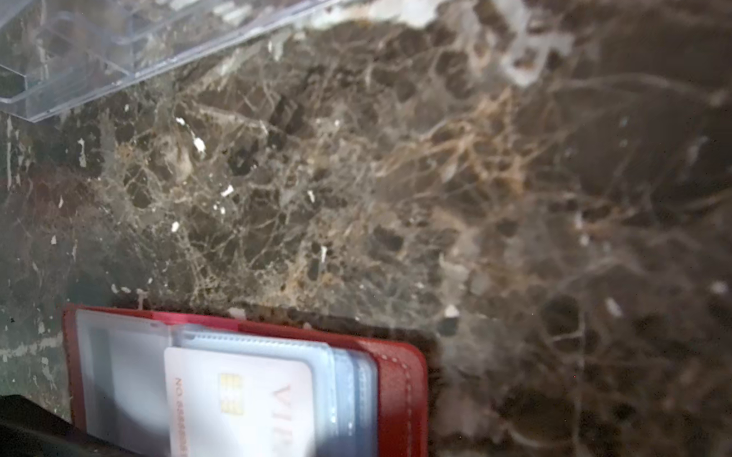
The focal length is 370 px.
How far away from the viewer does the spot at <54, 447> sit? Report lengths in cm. It's roughly 11.1 centimetres from the lens.
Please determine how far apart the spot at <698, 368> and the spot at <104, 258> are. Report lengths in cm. It's about 18.7 centimetres.
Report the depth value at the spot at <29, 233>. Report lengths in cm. About 18.2 centimetres.
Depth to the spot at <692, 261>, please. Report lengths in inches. I'd estimate 2.8 inches.
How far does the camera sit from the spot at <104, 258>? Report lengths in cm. 14.8 centimetres.
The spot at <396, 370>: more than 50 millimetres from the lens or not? Yes
